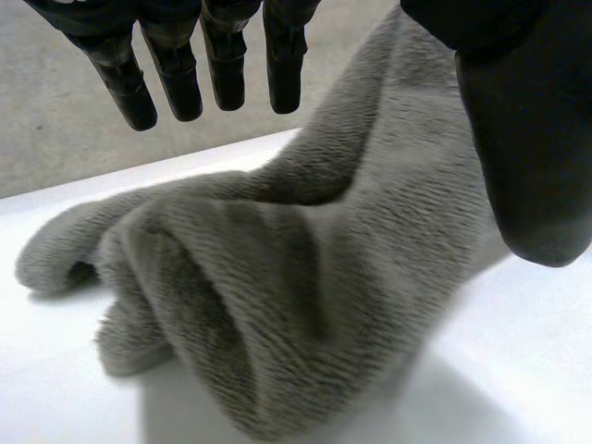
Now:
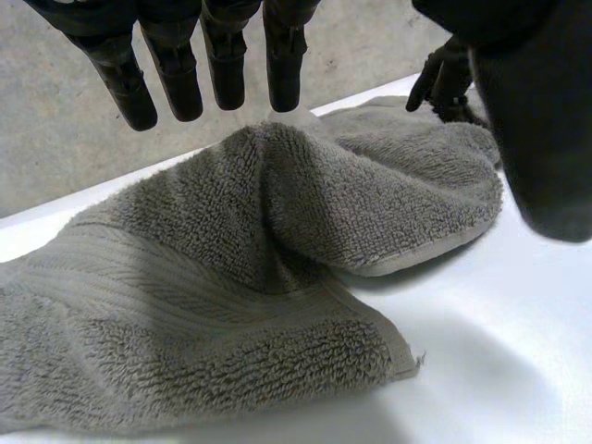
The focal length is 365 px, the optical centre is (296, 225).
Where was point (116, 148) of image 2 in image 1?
[34, 160]
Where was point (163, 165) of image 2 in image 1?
[86, 182]
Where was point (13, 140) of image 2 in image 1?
out of view
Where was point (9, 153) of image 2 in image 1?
out of view
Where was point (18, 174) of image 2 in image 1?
out of view
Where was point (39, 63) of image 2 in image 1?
out of view
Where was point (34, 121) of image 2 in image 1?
out of view
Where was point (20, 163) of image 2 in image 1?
out of view
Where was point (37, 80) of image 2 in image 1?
out of view
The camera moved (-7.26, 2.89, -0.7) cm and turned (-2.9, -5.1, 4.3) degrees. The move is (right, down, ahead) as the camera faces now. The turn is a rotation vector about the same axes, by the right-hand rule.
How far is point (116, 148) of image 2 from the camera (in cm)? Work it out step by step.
Same point in image 1: (34, 160)
Lens distortion: small
Without the rotation = (34, 160) rotated by (2.9, 5.1, -4.3) degrees = (74, 163)
Shift in x = 74 - 116 = -42 px
Pixels from centre = 74 - 296 = -222 px
Depth = (focal length * move right - pixels from centre * move ahead) / shift = (365 * (-7.26) - (-222) * (-0.7)) / (-42) = (-2649.9 - 155.4) / (-42) = -2805.3 / (-42) = 66.8 cm
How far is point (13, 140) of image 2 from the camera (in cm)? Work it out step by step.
Same point in image 1: out of view, so can't triangulate
Depth: about 59.9 cm
